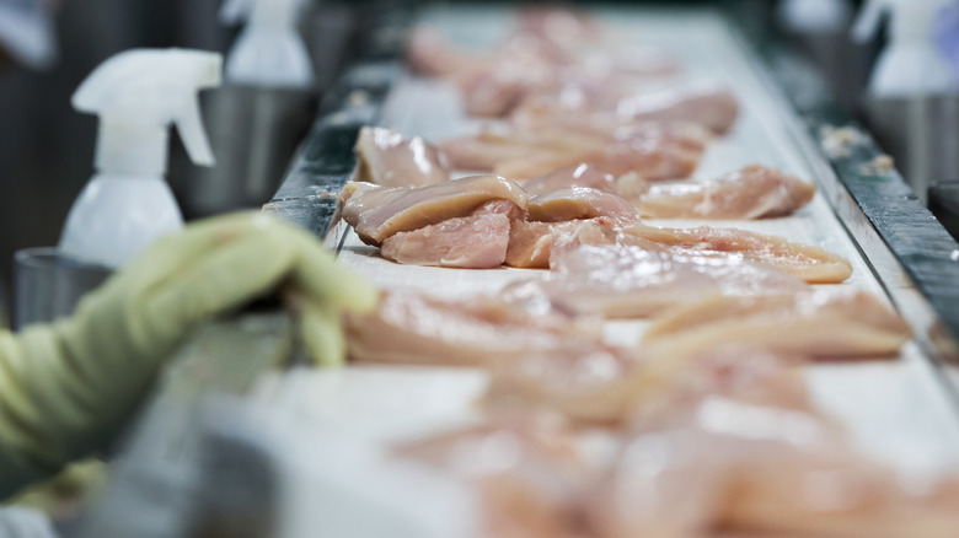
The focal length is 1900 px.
<question>Would a 2.2 inches slot accommodate the white spray bottle near 138,150 widthwise? Return JSON.</question>
<answer>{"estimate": false}</answer>
<question>need width of the metal container near 242,148
I need it in inches. No need to be exact. Return JSON.</question>
<answer>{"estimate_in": 4}</answer>
<question>What length does the metal container near 242,148 have? I need it in inches. No need to be exact. Return JSON.</question>
<answer>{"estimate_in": 6}</answer>
<question>Of the metal container near 242,148 and the raw meat near 676,243, which has the smaller depth? Return JSON.</question>
<answer>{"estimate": "raw meat"}</answer>
<question>How long is the raw meat near 676,243? I need it in inches. No need to be exact. Return JSON.</question>
<answer>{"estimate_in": 8}</answer>
<question>Camera-to-white spray bottle near 138,150 range? I need it in inches. No need to be exact. Return JSON.</question>
<answer>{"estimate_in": 43}</answer>
